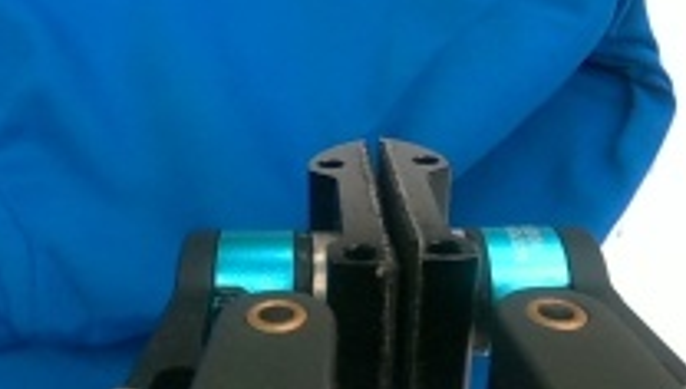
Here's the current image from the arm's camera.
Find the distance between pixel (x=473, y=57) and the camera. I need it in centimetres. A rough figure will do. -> ~19 centimetres
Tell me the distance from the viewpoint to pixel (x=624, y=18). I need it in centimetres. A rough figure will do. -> ~21 centimetres
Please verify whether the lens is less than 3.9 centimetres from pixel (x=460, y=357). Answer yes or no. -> No
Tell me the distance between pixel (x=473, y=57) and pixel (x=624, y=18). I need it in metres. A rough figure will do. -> ~0.05 metres
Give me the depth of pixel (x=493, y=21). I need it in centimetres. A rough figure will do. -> ~20 centimetres
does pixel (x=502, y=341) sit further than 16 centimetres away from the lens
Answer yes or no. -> No
